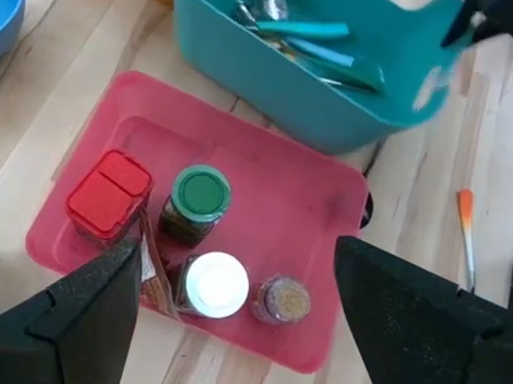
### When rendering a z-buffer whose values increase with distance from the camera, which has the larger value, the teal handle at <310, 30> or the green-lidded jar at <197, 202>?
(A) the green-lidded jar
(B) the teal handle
(B)

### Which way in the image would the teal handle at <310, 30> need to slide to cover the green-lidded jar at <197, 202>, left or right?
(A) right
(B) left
(B)

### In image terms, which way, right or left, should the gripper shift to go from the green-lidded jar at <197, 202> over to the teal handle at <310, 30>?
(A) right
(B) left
(A)

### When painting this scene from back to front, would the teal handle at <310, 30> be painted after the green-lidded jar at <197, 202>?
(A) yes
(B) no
(B)

